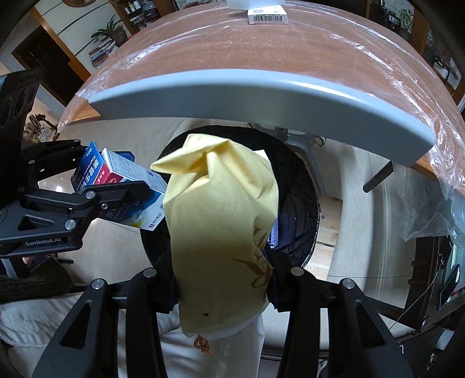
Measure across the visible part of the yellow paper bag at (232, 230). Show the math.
Actual size ≈ 4.8 cm
Edge pixels: (170, 242), (273, 223)
Apparent size = √((273 - 170)² + (242 - 223)²) = 105 px
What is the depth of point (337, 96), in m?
0.065
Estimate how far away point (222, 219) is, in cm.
7.3
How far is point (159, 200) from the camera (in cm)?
14.7
